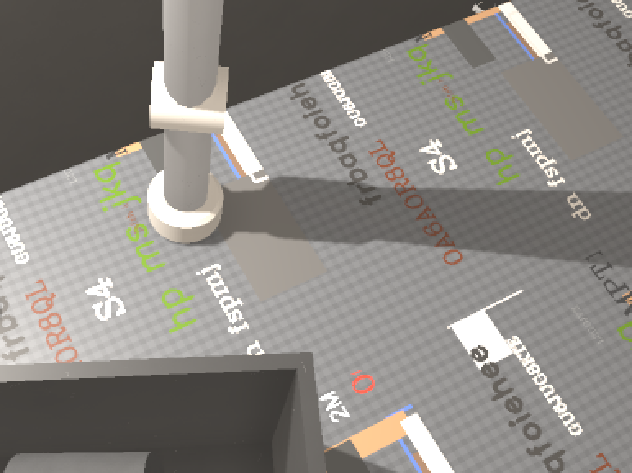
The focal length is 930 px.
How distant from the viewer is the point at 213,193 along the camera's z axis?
0.84 meters

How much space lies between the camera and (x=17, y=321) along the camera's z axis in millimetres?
791

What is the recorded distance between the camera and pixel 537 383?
835 millimetres

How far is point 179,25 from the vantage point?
2.000ft

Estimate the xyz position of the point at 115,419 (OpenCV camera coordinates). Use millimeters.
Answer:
(-149, 136, 679)

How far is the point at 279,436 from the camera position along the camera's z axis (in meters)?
0.72

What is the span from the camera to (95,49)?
101.0 centimetres

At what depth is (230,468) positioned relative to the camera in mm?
753

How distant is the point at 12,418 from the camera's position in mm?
652

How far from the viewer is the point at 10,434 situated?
0.68m

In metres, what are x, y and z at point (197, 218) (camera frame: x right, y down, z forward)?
(-0.106, -0.016, 0.827)

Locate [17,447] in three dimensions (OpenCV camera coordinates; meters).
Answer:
(-0.234, 0.166, 0.712)
